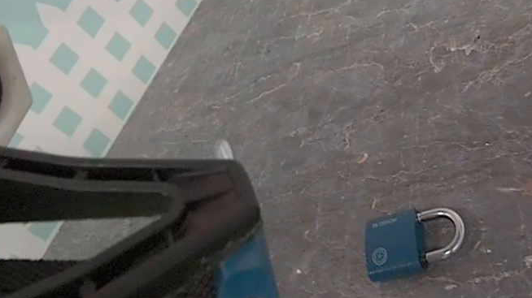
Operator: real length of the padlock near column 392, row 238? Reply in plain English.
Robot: It's 2.4 inches long.
